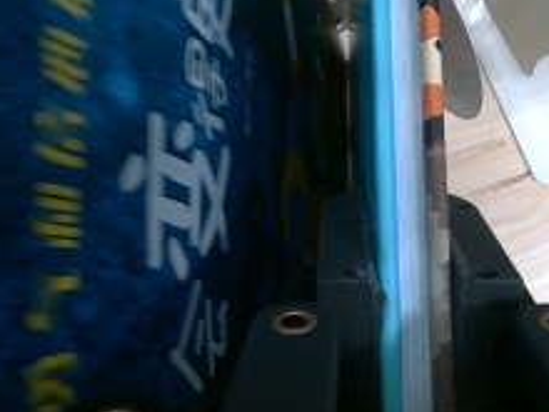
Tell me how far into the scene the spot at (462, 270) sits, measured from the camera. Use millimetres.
Approximately 78 mm.
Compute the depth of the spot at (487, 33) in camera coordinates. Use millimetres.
Approximately 330 mm.
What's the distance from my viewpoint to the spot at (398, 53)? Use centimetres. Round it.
Approximately 8 cm.
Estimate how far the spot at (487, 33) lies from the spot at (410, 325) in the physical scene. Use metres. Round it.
Approximately 0.31 m.
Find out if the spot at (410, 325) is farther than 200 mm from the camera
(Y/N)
N.
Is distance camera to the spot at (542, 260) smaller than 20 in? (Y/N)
Y.
